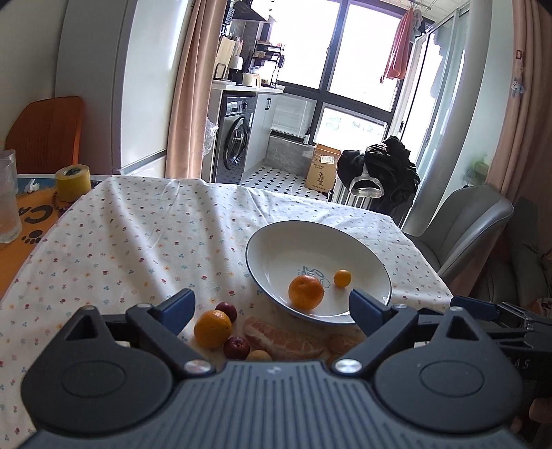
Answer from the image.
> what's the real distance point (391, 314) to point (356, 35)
Approx. 2948 mm
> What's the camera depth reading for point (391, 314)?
Approx. 96 mm
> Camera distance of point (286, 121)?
Approx. 2759 mm
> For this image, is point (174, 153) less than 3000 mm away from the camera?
Yes
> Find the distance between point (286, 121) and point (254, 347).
Approx. 2866 mm
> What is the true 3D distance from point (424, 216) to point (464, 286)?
Approx. 459 mm
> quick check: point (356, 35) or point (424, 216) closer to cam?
Point (424, 216)
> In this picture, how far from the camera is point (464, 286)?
Approx. 1080 mm
